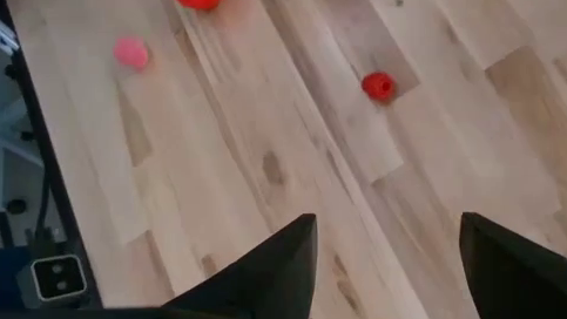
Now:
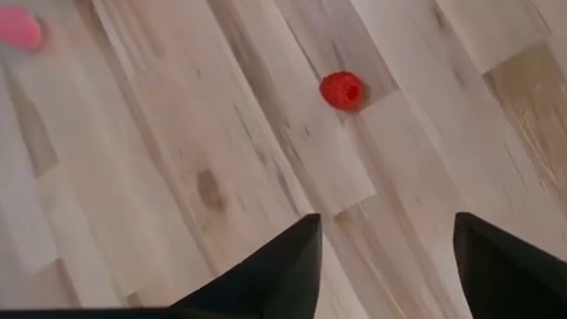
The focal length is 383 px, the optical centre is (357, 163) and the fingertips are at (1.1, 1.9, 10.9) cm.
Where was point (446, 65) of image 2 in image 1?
[456, 64]
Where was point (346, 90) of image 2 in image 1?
[381, 86]
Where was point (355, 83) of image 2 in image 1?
[387, 80]
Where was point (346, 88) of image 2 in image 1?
[381, 84]
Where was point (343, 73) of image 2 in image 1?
[378, 73]
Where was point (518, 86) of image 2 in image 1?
[510, 78]
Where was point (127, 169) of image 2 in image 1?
[208, 157]
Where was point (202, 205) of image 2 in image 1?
[266, 182]
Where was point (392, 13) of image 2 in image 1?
[414, 29]
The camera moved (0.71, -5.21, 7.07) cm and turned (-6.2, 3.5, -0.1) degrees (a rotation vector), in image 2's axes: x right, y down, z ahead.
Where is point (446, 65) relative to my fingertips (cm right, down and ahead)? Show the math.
In image 1: (456, 64)
Lens distortion: small
With the camera's turn undone = (456, 64) rotated by (6.2, -3.5, 0.1) degrees = (435, 20)
Disparity in y = 20 - 65 = -45 px
Pixels from centre = 20 - 163 = -143 px
Depth = (focal length * move down - pixels from centre * move ahead) / disparity = (383 * (-5.21) - (-143) * 7.07) / (-45) = (-1995.43 - (-1011.01)) / (-45) = -984.42 / (-45) = 21.9 cm
Right of the camera = (x - centre x) * depth / focal length = (446 - 357) * 21.9 / 383 = 5.1 cm
Down from the camera = (y - centre y) * depth / focal length = (65 - 163) * 21.9 / 383 = -5.6 cm
From the fingertips = (right, down, depth) - fingertips = (5.1, -5.6, 21.9) - (1.1, 1.9, 10.9) = (4.0, -7.5, 11.0) cm
Would the fingertips close on that exact spot? no
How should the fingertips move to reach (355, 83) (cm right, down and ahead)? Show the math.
In image 1: (387, 80)
Lens distortion: small
With the camera's turn undone = (387, 80) rotated by (6.2, -3.5, 0.1) degrees = (364, 36)
Disparity in y = 36 - 83 = -47 px
Pixels from centre = 36 - 163 = -127 px
Depth = (focal length * move down - pixels from centre * move ahead) / disparity = (383 * (-5.21) - (-127) * 7.07) / (-47) = (-1995.43 - (-897.89)) / (-47) = -1097.54 / (-47) = 23.4 cm
Right of the camera = (x - centre x) * depth / focal length = (355 - 357) * 23.4 / 383 = -0.1 cm
Down from the camera = (y - centre y) * depth / focal length = (83 - 163) * 23.4 / 383 = -4.9 cm
From the fingertips = (right, down, depth) - fingertips = (-0.1, -4.9, 23.4) - (1.1, 1.9, 10.9) = (-1.2, -6.8, 12.5) cm
Would the fingertips close on that exact spot? no
